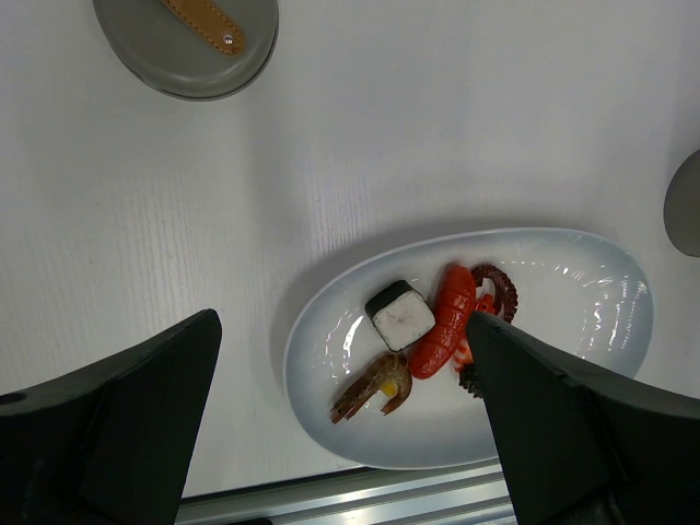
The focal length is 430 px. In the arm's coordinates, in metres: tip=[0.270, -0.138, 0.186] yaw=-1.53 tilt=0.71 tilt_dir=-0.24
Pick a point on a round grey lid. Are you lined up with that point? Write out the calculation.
Round grey lid: pixel (681, 207)
Spot straight below the gripper: (294, 247)
Offset right in the image ~ 0.336 m
Offset up in the image ~ 0.033 m
Image right, in the arm's axes = (cos(yaw), sin(yaw)) = (cos(-1.53), sin(-1.53)) = (0.041, -0.999)
Image up, in the arm's axes = (-sin(yaw), cos(yaw)) = (0.999, 0.041)
Move = offset right * image right + offset up * image up = 0.336 * (0.041, -0.999) + 0.033 * (0.999, 0.041) = (0.047, -0.334) m
Goal = tip + move = (0.270, -0.138) + (0.047, -0.334) = (0.317, -0.472) m
Length of the move = sqrt(0.047**2 + (-0.334)**2) = 0.337 m
Lined up (within 0.02 m)? 0.337 >= 0.02, so no
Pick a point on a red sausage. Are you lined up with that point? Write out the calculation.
Red sausage: pixel (433, 350)
Spot straight below the gripper: (294, 247)
Offset right in the image ~ 0.104 m
Offset up in the image ~ -0.077 m
Image right, in the arm's axes = (cos(yaw), sin(yaw)) = (cos(-1.53), sin(-1.53)) = (0.041, -0.999)
Image up, in the arm's axes = (-sin(yaw), cos(yaw)) = (0.999, 0.041)
Move = offset right * image right + offset up * image up = 0.104 * (0.041, -0.999) + (-0.077) * (0.999, 0.041) = (-0.073, -0.107) m
Goal = tip + move = (0.270, -0.138) + (-0.073, -0.107) = (0.197, -0.245) m
Length of the move = sqrt((-0.073)**2 + (-0.107)**2) = 0.130 m
Lined up (within 0.02 m)? 0.130 >= 0.02, so no
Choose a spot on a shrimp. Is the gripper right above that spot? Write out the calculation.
Shrimp: pixel (387, 374)
Spot straight below the gripper: (294, 247)
Offset right in the image ~ 0.071 m
Offset up in the image ~ -0.100 m
Image right, in the arm's axes = (cos(yaw), sin(yaw)) = (cos(-1.53), sin(-1.53)) = (0.041, -0.999)
Image up, in the arm's axes = (-sin(yaw), cos(yaw)) = (0.999, 0.041)
Move = offset right * image right + offset up * image up = 0.071 * (0.041, -0.999) + (-0.100) * (0.999, 0.041) = (-0.097, -0.075) m
Goal = tip + move = (0.270, -0.138) + (-0.097, -0.075) = (0.173, -0.213) m
Length of the move = sqrt((-0.097)**2 + (-0.075)**2) = 0.123 m
Lined up (within 0.02 m)? 0.123 >= 0.02, so no
